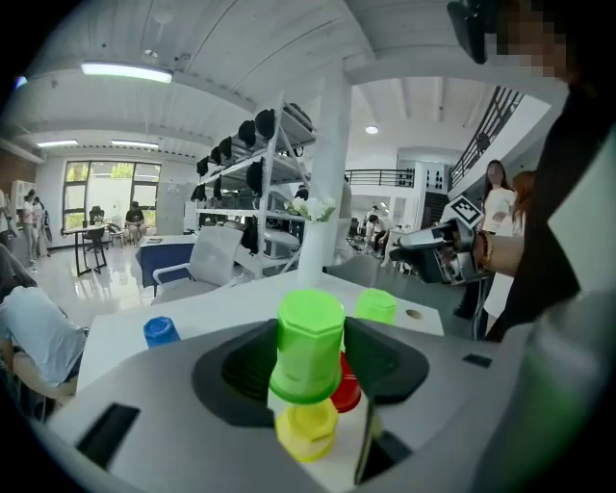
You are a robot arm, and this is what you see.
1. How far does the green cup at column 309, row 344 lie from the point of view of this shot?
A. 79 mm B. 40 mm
A
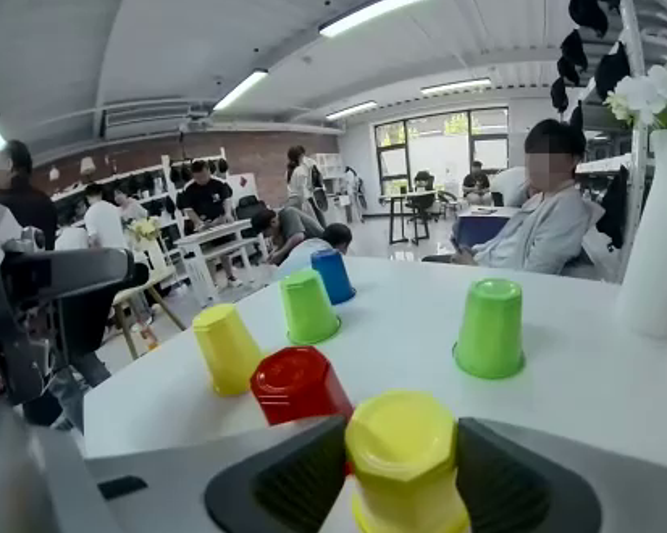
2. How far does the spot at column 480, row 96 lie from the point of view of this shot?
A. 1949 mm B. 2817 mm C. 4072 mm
C
